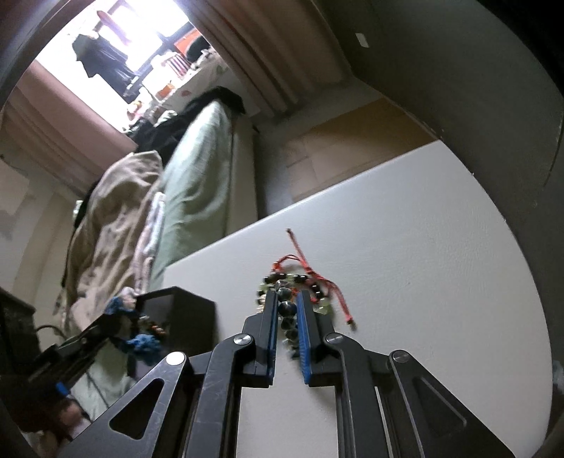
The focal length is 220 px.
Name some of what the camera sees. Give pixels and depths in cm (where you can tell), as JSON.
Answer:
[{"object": "red cord", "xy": [310, 271]}, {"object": "dark grey bead bracelet", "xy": [286, 310]}, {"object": "white table", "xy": [423, 282], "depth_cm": 13.5}, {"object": "box", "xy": [183, 310], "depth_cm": 19.2}]

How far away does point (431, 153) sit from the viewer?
17.0cm

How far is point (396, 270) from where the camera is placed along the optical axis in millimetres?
151

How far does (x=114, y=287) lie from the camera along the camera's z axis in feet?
1.120

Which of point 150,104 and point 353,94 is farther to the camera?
point 150,104

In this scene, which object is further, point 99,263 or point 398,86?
point 398,86

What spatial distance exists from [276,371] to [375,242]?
0.138m

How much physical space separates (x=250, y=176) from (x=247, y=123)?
1.809 ft

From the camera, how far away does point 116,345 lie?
12.7 cm

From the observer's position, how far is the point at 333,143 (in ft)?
3.061

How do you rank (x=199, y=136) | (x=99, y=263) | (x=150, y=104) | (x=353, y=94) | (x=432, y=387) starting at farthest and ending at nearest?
(x=150, y=104) → (x=353, y=94) → (x=199, y=136) → (x=99, y=263) → (x=432, y=387)

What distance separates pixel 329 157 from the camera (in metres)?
0.904

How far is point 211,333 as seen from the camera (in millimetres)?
214

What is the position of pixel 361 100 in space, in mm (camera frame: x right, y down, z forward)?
(435, -808, 986)

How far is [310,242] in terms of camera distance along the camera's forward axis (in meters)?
0.207

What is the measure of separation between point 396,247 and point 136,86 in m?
1.943

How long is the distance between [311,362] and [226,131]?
964 millimetres

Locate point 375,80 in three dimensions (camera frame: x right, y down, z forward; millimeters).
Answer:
(506, -913, 890)
